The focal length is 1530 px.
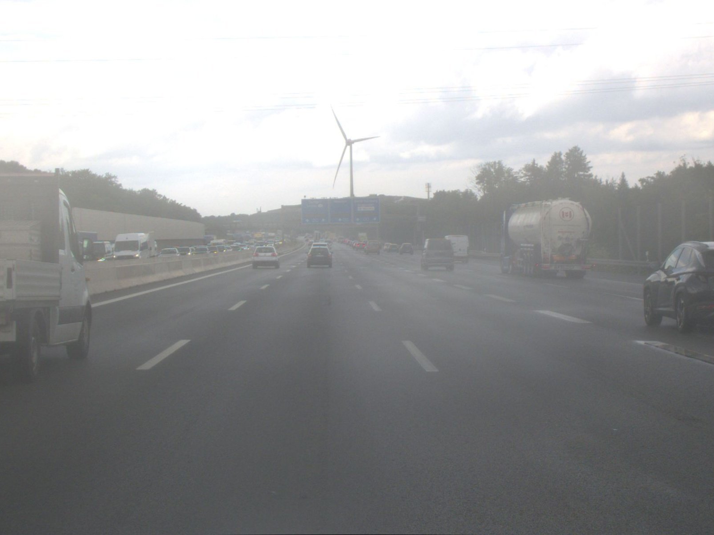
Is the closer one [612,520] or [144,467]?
[612,520]

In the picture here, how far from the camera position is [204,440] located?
1215 centimetres

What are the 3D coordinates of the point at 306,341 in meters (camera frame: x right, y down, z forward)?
(-0.82, 1.21, 25.03)

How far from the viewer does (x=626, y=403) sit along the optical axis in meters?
15.1

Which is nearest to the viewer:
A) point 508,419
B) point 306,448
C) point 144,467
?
point 144,467

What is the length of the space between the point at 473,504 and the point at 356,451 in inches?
92.9

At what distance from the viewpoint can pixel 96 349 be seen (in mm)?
22998

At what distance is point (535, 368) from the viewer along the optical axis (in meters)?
19.6

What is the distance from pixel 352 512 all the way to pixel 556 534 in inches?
47.4

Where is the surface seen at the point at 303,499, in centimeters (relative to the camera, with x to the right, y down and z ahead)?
(-33, 140, 928)

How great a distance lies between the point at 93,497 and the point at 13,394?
504cm

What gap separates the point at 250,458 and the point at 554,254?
63.5m

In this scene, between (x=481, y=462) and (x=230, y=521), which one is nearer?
(x=230, y=521)

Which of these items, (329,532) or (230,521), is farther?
(230,521)

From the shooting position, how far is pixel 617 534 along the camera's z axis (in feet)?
27.2

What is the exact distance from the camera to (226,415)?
13.8m

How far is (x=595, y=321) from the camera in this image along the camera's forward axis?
31.9m

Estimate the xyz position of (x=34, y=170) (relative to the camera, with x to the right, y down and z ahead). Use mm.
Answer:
(-3447, -1028, 16274)

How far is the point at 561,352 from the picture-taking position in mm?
22638

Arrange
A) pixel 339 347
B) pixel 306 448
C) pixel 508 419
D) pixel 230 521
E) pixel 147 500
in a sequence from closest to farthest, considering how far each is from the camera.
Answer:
pixel 230 521
pixel 147 500
pixel 306 448
pixel 508 419
pixel 339 347

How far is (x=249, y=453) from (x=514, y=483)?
90.5 inches

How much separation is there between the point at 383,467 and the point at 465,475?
2.10ft

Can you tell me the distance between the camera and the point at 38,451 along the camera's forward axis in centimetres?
1151
